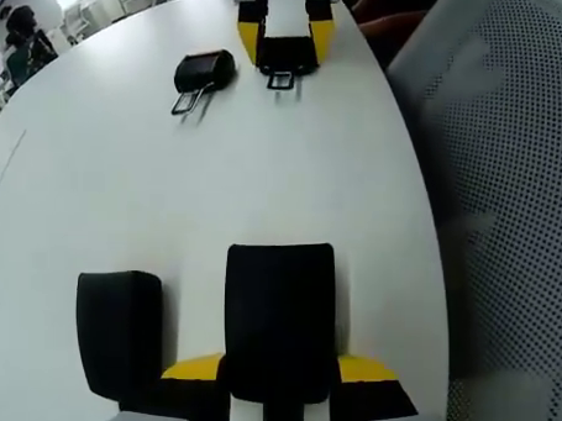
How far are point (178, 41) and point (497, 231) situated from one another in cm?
40.2

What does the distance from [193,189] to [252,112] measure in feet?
0.258

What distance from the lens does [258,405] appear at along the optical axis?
0.108m

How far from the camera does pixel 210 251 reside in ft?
0.489

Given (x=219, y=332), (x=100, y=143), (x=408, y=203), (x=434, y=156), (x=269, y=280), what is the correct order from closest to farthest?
1. (x=269, y=280)
2. (x=219, y=332)
3. (x=408, y=203)
4. (x=434, y=156)
5. (x=100, y=143)

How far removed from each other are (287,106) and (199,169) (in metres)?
0.085

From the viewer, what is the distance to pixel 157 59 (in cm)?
26.7

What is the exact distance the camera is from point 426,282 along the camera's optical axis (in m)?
0.130

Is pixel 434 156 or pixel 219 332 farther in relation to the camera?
pixel 434 156

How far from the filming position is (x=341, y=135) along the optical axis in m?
0.180

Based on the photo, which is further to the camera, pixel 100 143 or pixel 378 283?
pixel 100 143

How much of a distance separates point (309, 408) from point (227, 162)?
0.161 meters

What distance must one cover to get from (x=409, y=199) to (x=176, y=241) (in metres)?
0.151

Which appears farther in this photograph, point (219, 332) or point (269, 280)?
point (219, 332)

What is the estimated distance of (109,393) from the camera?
0.305 feet

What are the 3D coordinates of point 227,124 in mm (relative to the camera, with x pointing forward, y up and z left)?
(195, 68, 41)

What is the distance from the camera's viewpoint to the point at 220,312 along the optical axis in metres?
0.133

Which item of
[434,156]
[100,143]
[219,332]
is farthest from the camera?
[100,143]

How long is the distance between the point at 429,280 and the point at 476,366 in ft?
0.242

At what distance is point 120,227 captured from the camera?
0.162 m

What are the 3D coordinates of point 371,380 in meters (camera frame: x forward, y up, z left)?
(0.072, -0.058, -0.032)

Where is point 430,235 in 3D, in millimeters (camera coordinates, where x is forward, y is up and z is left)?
(142, -14, -93)

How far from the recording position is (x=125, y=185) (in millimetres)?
178
